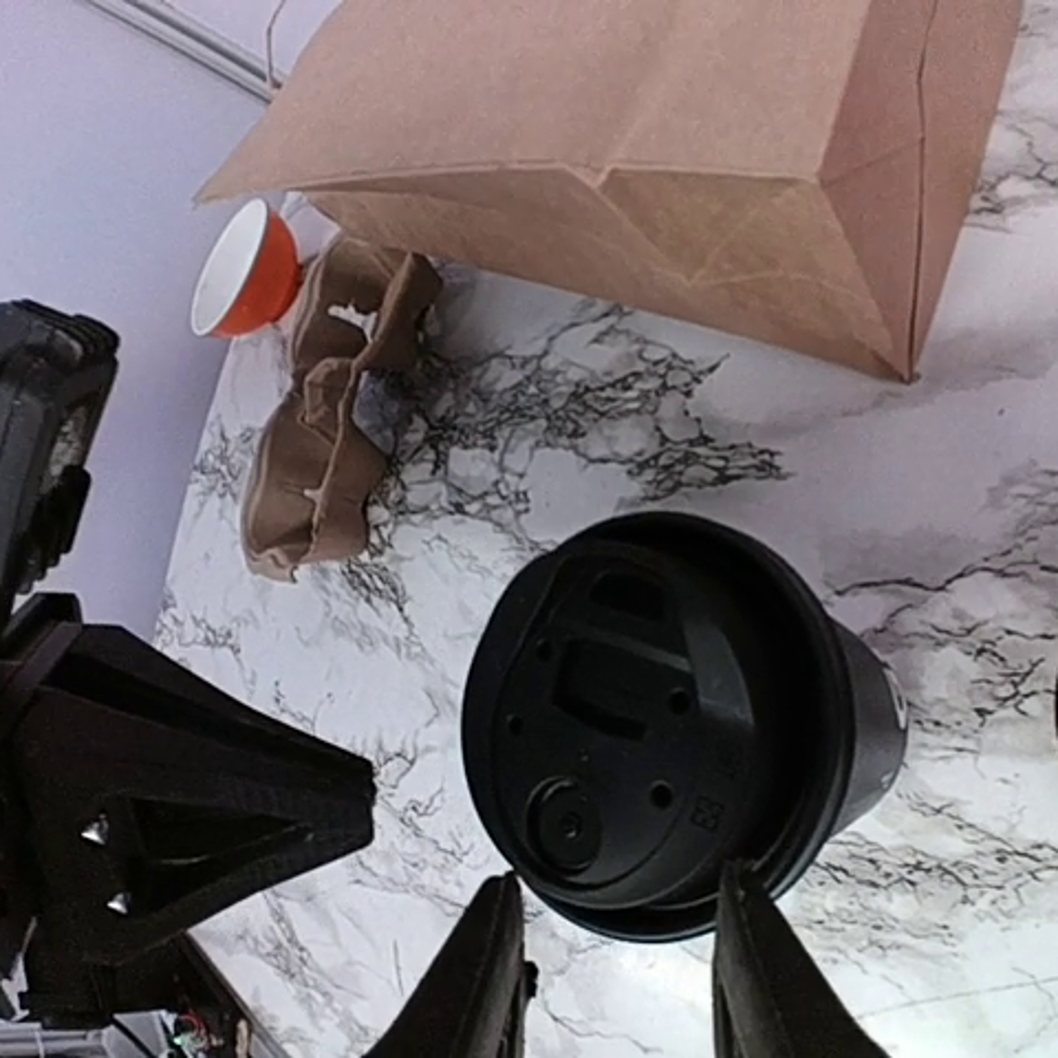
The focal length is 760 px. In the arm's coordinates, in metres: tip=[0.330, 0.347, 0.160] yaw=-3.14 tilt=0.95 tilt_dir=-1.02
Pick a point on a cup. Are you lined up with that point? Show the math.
Cup: pixel (675, 717)
Where the gripper would land if lowered vertically: (907, 812)
Gap right in the picture ≈ -0.008 m
Gap up in the picture ≈ 0.028 m
Picture right, in the arm's axes = (cos(yaw), sin(yaw)) = (cos(-3.14), sin(-3.14)) = (-1.000, -0.002)
Picture up, in the arm's axes = (-sin(yaw), cos(yaw)) = (0.002, -1.000)
Move = gap right × picture right + gap up × picture up = -0.008 × (-1.000, -0.002) + 0.028 × (0.002, -1.000) = (0.008, -0.028) m
Goal = tip + move = (0.330, 0.347) + (0.008, -0.028) = (0.338, 0.319) m
Length of the move = √(0.008² + (-0.028)²) = 0.029 m
Lined up (within 0.02 m)? 0.029 ≥ 0.02, so no
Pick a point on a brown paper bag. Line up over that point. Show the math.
Brown paper bag: pixel (748, 166)
Where the gripper would land if lowered vertically: (907, 812)
Gap right in the picture ≈ 0.016 m (measured parallel to the ground, though from here the point appears left of the landing spot)
Gap up in the picture ≈ 0.139 m
Picture right, in the arm's axes = (cos(yaw), sin(yaw)) = (cos(-3.14), sin(-3.14)) = (-1.000, -0.002)
Picture up, in the arm's axes = (-sin(yaw), cos(yaw)) = (0.002, -1.000)
Move = gap right × picture right + gap up × picture up = 0.016 × (-1.000, -0.002) + 0.139 × (0.002, -1.000) = (-0.016, -0.139) m
Goal = tip + move = (0.330, 0.347) + (-0.016, -0.139) = (0.314, 0.208) m
Length of the move = √((-0.016)² + (-0.139)²) = 0.140 m
Lined up before the move (within 0.02 m)? 0.140 ≥ 0.02, so no
